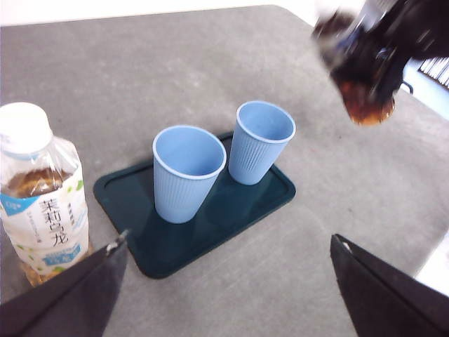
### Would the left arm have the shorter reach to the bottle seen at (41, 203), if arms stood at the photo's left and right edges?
yes

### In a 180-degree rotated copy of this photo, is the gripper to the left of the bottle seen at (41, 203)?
yes

